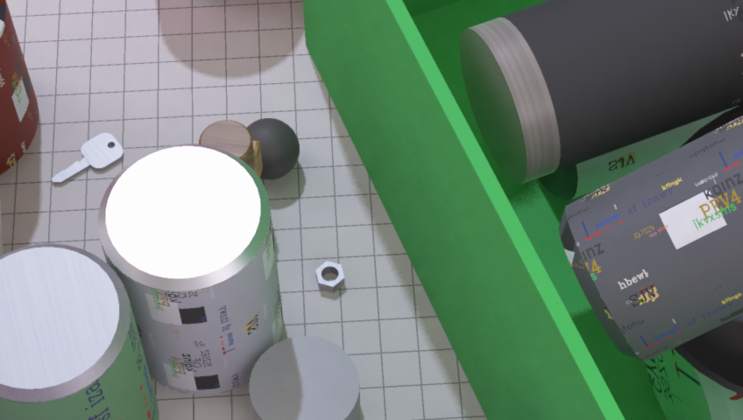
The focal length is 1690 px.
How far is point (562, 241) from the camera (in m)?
0.655
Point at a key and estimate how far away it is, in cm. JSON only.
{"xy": [94, 157], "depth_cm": 86.1}
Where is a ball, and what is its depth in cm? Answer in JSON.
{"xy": [275, 147], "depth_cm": 83.3}
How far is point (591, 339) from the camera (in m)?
0.805
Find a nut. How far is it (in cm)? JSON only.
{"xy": [327, 269], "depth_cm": 82.6}
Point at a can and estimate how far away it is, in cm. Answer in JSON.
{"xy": [194, 264], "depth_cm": 70.5}
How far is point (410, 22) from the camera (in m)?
0.695
